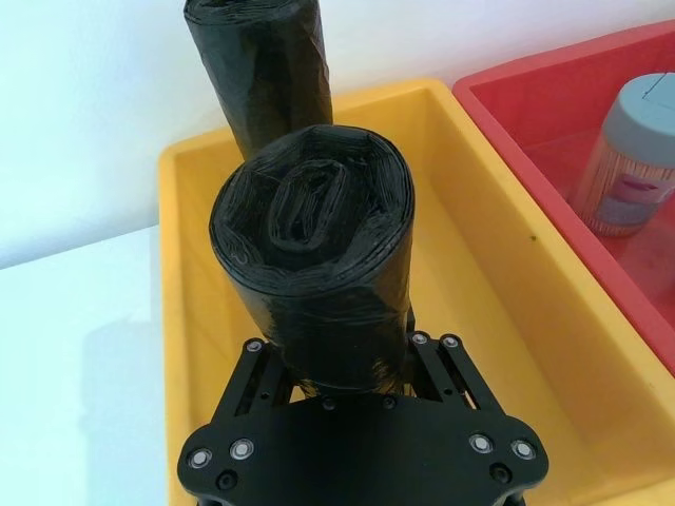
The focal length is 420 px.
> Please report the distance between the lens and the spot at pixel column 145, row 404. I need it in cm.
23.5 cm
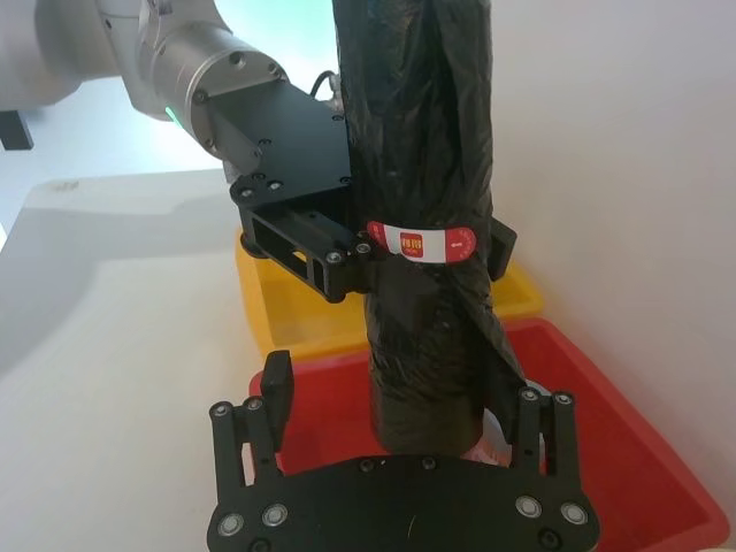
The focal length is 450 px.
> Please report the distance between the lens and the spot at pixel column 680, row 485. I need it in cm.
25.3 cm
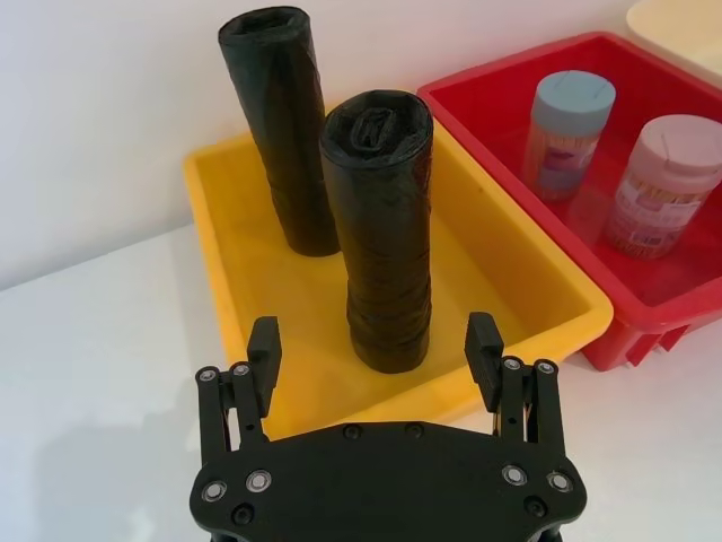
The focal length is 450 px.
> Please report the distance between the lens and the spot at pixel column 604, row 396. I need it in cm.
25.0 cm
